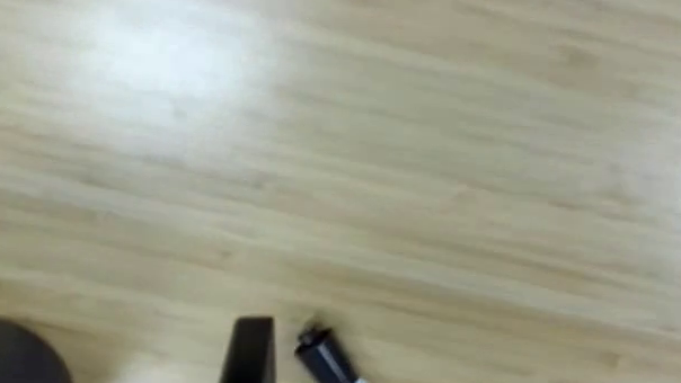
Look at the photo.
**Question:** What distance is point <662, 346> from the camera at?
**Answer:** approximately 33.8 cm

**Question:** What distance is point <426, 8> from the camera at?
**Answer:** approximately 31.7 cm

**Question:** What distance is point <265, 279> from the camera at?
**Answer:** approximately 33.4 cm

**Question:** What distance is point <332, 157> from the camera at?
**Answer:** approximately 32.6 cm

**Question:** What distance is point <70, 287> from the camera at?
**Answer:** approximately 33.5 cm

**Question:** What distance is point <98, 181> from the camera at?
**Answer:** approximately 32.8 cm

